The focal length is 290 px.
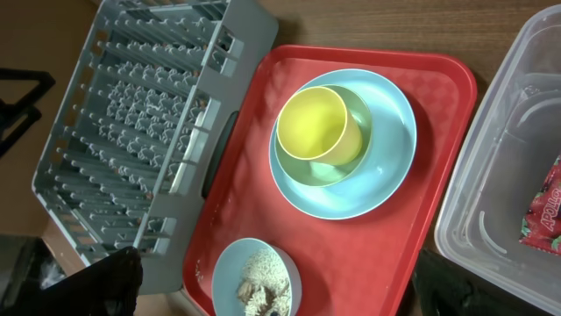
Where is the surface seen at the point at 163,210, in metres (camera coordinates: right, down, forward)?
(-0.163, 0.076, 0.403)

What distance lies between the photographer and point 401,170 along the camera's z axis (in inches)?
11.95

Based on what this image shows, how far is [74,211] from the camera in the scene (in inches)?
22.21

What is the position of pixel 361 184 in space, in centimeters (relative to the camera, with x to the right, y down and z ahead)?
(9.7, 3.2, 33.0)

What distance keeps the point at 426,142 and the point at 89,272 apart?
31.5cm

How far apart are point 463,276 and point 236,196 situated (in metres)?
0.379

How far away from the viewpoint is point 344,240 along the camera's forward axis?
33.0cm

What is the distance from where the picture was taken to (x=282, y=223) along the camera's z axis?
38.0cm

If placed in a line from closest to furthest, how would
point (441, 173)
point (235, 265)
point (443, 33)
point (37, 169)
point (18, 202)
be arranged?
point (441, 173) → point (443, 33) → point (235, 265) → point (37, 169) → point (18, 202)

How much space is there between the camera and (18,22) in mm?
662

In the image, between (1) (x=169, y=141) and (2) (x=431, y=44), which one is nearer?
(2) (x=431, y=44)

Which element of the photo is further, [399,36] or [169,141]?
[169,141]

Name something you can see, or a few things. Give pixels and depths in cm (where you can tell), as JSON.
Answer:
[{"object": "red snack wrapper", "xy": [543, 211], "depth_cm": 22.9}, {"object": "clear tub", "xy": [495, 158]}]

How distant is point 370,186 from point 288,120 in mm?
120

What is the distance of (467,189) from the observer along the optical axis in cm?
21.6

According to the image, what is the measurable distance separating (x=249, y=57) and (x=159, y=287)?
37.8 cm

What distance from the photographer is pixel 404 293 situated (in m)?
0.278

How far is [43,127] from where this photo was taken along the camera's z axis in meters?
0.734
